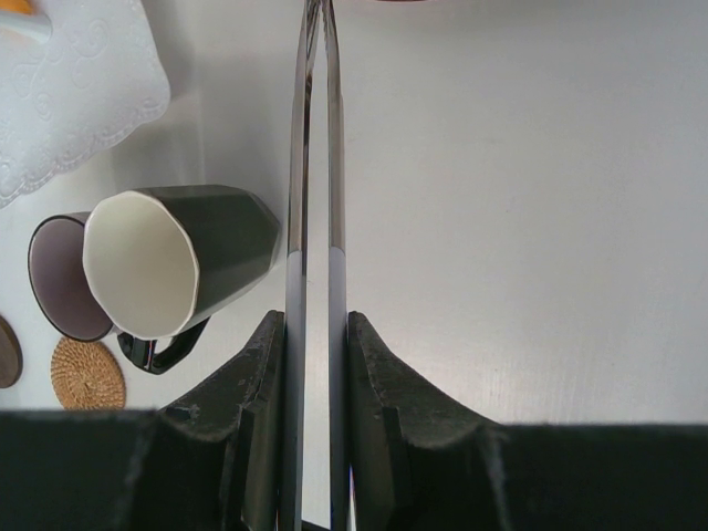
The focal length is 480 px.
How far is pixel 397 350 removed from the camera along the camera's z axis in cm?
32.9

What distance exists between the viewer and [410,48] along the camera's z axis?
0.28 meters

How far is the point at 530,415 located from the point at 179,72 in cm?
33.9

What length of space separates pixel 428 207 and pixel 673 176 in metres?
0.13

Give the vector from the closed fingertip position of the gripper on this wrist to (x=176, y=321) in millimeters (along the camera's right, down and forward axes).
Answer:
(-86, 14, 105)

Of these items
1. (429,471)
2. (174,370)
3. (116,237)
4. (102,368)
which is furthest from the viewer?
(102,368)

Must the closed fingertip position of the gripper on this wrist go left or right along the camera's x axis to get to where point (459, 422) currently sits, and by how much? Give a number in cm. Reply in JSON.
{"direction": "right", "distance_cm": 2.7}

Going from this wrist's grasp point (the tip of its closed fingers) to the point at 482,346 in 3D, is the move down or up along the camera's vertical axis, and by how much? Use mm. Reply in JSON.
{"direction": "down", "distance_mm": 35}

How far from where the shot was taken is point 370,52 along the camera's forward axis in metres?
0.29

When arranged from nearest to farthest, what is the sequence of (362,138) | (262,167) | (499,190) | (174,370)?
(499,190)
(362,138)
(262,167)
(174,370)

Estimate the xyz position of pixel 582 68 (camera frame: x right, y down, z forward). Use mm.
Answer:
(119, -104, 257)

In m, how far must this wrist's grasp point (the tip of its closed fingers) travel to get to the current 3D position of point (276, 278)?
0.21

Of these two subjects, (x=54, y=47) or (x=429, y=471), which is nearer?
(x=429, y=471)

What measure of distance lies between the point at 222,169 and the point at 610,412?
0.30m

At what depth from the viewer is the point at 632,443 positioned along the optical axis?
0.114 feet

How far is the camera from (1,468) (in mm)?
30

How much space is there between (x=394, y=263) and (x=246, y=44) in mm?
180

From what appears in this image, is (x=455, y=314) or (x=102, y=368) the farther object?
(x=102, y=368)

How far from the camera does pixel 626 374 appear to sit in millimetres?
281

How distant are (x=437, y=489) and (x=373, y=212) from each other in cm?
26.9

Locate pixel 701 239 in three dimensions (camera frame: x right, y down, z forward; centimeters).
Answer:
(17.8, -1.3, 25.4)

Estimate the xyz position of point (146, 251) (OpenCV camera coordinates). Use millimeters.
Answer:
(-121, -8, 270)

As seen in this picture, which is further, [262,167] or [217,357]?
[217,357]

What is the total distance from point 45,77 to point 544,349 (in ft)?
1.44

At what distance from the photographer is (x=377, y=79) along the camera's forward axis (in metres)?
0.29

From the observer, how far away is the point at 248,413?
0.07 metres

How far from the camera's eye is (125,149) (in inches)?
14.90
